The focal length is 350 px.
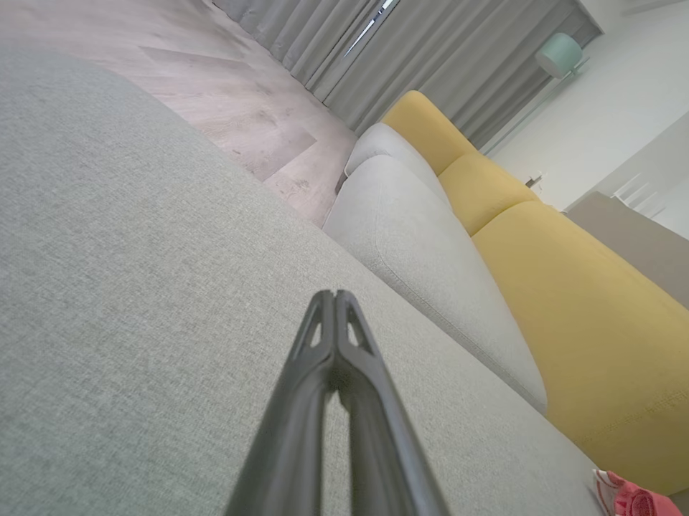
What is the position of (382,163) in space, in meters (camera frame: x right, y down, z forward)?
(0.145, -0.363, 1.363)

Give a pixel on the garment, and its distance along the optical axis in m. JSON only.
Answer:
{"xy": [633, 497], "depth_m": 0.387}

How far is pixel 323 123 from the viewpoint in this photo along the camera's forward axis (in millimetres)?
2772

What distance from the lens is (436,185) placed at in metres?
1.924

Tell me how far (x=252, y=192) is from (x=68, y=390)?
266mm

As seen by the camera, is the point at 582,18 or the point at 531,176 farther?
the point at 582,18

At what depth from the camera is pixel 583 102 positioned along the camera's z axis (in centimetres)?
243.8

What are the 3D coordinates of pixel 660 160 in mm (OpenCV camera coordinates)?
(1505, -468, 1678)

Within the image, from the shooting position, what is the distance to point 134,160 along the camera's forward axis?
258 millimetres

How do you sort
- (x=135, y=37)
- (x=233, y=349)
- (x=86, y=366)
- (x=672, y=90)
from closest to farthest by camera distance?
(x=86, y=366)
(x=233, y=349)
(x=135, y=37)
(x=672, y=90)

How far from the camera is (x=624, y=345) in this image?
2.534 feet

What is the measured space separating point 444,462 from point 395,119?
8.937 feet

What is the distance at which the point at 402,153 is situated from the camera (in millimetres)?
1882

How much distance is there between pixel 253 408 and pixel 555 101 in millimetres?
3461

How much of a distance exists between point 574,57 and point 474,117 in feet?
2.910

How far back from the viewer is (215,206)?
0.941 ft

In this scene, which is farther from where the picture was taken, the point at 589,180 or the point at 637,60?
the point at 637,60

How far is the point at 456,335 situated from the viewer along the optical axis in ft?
2.153
